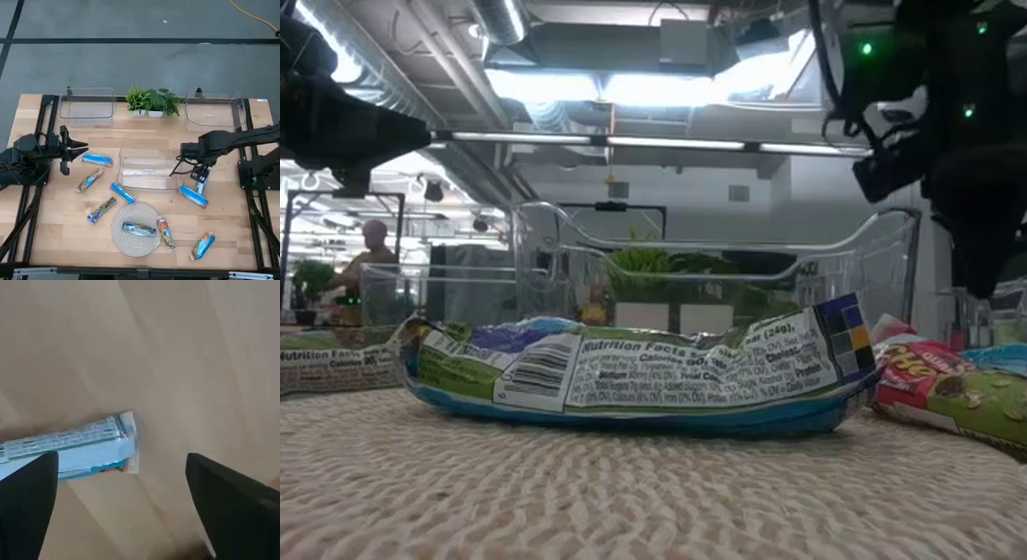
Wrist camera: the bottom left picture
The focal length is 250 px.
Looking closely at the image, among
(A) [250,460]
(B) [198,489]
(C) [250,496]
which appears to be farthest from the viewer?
(A) [250,460]

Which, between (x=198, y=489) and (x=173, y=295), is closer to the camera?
(x=198, y=489)

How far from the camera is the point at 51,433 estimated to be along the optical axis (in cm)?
16.1

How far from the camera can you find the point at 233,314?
0.171 metres

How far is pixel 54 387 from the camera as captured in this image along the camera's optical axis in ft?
0.509

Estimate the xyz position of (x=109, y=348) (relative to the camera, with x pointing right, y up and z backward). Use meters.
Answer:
(-0.020, 0.045, -0.156)

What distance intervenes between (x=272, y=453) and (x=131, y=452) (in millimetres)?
124

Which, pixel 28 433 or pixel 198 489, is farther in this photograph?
pixel 28 433

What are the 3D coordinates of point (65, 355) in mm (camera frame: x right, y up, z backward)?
(-46, 40, -150)

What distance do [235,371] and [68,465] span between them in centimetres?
13.1

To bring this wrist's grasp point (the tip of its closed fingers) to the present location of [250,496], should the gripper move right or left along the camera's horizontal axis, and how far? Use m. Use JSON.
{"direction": "right", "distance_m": 0.034}

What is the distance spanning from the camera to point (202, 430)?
196 mm

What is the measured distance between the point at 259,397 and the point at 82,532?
0.172m

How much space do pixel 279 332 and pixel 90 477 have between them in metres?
0.166

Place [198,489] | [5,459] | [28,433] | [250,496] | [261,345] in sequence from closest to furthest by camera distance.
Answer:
[250,496], [198,489], [5,459], [28,433], [261,345]

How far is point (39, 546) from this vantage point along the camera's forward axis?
0.246 feet

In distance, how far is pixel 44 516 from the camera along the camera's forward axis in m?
0.079

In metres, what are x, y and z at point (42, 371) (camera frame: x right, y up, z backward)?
(-0.061, 0.030, -0.150)

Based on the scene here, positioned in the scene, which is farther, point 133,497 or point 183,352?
point 133,497

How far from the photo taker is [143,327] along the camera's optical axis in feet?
0.517

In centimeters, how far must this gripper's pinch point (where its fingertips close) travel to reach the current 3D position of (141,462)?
8.4

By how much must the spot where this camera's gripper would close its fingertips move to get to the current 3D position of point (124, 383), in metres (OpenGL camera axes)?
(-0.005, 0.043, -0.058)

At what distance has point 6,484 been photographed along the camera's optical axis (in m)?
0.066

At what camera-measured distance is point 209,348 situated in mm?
174

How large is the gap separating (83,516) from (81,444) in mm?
74

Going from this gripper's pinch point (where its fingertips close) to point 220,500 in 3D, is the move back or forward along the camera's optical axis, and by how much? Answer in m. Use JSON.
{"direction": "back", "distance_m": 0.026}

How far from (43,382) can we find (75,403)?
0.025m
